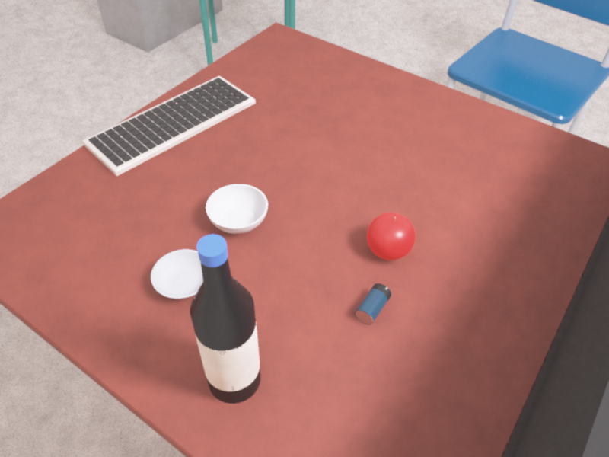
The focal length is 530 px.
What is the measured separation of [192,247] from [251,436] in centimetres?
34.8

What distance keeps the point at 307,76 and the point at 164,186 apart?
479 millimetres

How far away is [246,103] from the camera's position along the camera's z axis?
1192mm

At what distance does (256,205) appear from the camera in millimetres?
980

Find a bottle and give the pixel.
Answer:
[225,326]

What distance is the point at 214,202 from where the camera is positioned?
0.966m

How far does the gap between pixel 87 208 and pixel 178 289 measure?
27.1 centimetres

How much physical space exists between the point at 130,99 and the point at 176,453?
1.644 metres

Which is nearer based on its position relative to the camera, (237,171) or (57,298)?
(57,298)

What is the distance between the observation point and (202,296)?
59.1 centimetres

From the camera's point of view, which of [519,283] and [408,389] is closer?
[408,389]

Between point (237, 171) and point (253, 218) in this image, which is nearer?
point (253, 218)

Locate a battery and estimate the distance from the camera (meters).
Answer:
(373, 304), 0.819 meters

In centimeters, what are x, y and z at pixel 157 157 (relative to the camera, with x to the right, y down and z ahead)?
(-30.1, -14.6, 108.5)

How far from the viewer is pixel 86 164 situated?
3.494ft

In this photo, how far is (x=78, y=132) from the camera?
2.270 m

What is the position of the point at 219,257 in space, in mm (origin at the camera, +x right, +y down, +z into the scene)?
(-86, 29, 538)

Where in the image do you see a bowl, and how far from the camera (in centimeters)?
[237,208], 98.8 centimeters

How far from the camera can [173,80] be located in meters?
2.548

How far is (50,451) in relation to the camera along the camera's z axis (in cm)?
139.5
